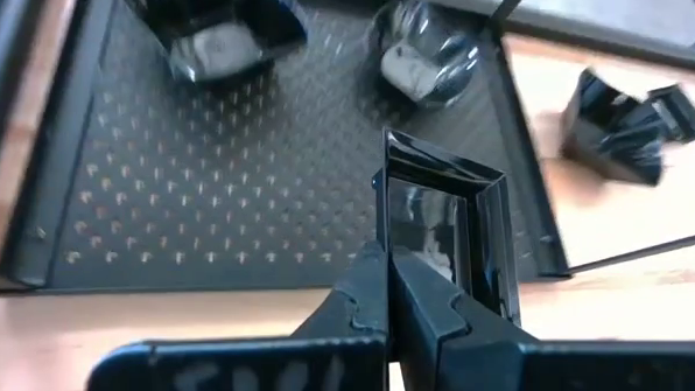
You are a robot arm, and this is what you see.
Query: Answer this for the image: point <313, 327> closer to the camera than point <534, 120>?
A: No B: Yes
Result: B: Yes
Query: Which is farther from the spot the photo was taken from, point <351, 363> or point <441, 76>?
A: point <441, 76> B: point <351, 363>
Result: A: point <441, 76>
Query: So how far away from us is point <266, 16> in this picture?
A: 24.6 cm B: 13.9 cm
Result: A: 24.6 cm
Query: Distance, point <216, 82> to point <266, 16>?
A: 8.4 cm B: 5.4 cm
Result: B: 5.4 cm
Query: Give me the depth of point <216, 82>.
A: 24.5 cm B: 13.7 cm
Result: A: 24.5 cm
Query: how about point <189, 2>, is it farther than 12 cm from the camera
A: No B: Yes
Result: B: Yes
